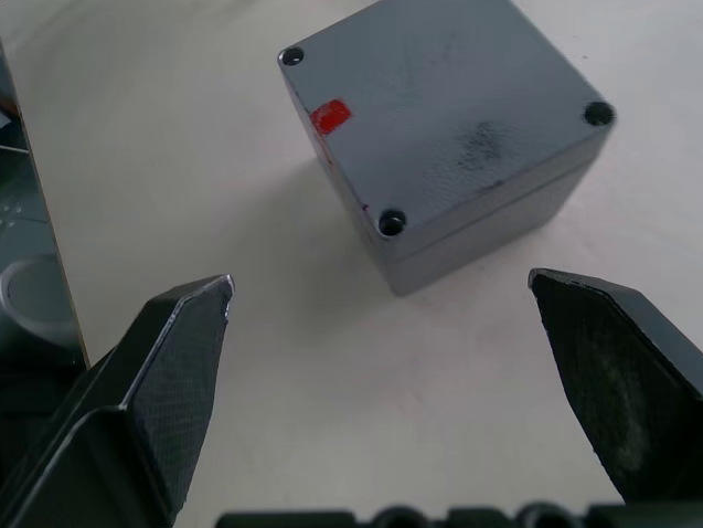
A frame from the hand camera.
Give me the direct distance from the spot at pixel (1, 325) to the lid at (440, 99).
12.0 inches
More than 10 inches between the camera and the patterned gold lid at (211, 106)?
not in the image
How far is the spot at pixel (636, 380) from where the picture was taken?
2.6 inches
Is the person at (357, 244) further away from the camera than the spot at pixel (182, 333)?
not in view
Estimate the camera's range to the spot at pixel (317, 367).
6.0 inches
